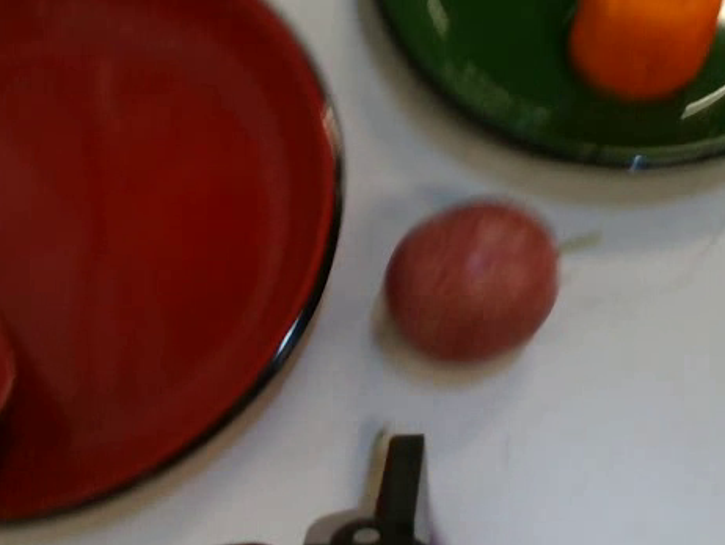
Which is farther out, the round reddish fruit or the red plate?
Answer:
The red plate
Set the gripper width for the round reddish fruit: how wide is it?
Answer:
Approximately 2.5 inches
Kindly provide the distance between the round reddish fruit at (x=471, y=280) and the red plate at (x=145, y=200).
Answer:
Approximately 6.0 inches
